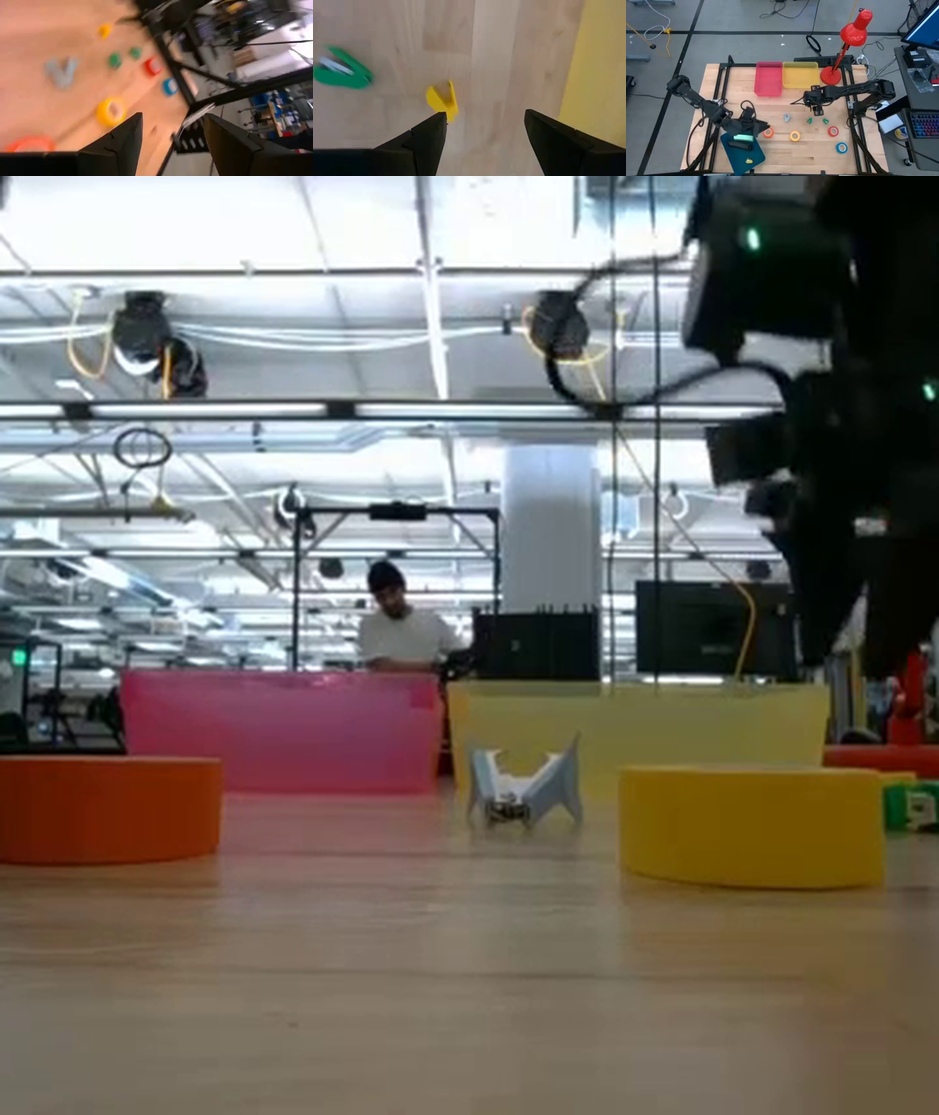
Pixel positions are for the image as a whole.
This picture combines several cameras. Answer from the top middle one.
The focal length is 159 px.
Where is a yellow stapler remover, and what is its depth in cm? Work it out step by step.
Position in the image: (442, 100)
Edges: (431, 106), (455, 99)
Size in the image = sqrt((455 - 431)**2 + (106 - 99)**2) = 25 px
True size ~ 2.6 cm
Depth = focal length * true size / size in the image = 159 * 2.6 / 25 = 16.5 cm
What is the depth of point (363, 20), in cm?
13.4
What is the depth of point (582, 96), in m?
0.177
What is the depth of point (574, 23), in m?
0.185
